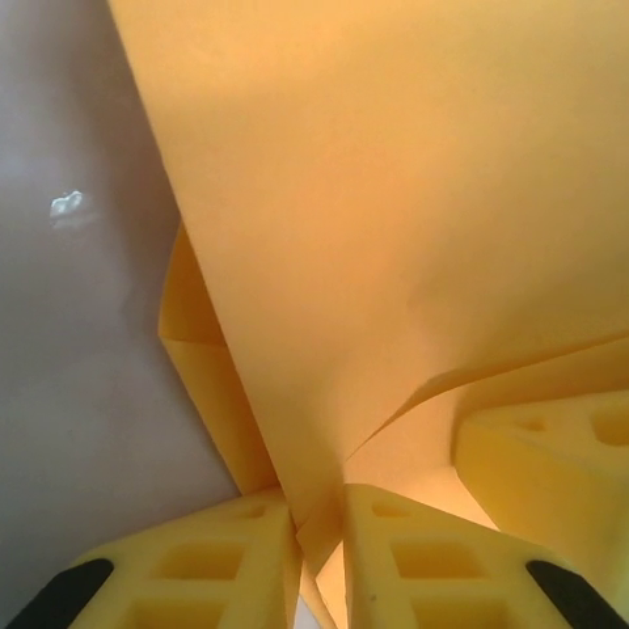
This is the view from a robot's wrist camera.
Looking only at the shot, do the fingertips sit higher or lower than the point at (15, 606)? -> higher
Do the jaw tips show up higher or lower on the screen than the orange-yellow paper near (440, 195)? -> lower
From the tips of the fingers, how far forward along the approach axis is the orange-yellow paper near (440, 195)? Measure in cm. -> approximately 1.7cm
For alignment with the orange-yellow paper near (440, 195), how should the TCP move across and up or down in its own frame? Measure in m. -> 0.020m to the right, 0.053m up
